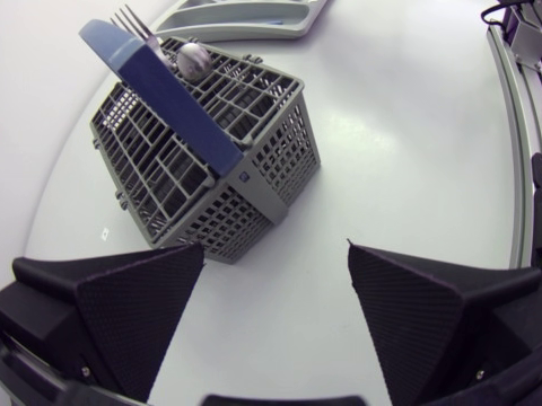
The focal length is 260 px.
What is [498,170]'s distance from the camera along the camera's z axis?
0.196 m

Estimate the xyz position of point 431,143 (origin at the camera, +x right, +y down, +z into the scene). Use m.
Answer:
(0.174, -0.062, 0.232)

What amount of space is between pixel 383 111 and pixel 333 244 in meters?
0.164

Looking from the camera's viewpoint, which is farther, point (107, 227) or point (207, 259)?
point (107, 227)

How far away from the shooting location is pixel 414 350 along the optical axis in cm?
4.7

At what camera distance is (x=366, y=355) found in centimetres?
19.0

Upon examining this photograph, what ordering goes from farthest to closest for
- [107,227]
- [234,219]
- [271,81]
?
[107,227], [234,219], [271,81]

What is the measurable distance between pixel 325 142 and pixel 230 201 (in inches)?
5.61

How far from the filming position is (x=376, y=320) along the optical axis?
0.237 ft

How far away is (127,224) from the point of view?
0.325 m

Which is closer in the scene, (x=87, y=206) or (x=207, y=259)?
(x=207, y=259)

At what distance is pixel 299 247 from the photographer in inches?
9.59

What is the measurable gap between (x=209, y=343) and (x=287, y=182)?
0.611 ft

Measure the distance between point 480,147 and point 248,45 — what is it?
1.255 ft

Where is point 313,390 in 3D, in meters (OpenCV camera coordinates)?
(0.037, 0.179, 0.192)

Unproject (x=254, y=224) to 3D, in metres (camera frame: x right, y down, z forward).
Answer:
(-0.015, 0.020, 0.230)

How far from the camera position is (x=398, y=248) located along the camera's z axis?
0.699ft

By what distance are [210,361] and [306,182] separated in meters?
0.217

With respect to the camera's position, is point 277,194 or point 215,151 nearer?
point 215,151

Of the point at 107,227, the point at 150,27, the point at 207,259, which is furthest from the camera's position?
the point at 150,27

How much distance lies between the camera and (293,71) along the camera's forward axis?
0.323 m

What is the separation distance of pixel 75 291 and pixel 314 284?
213 mm

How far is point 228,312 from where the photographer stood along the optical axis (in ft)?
0.795
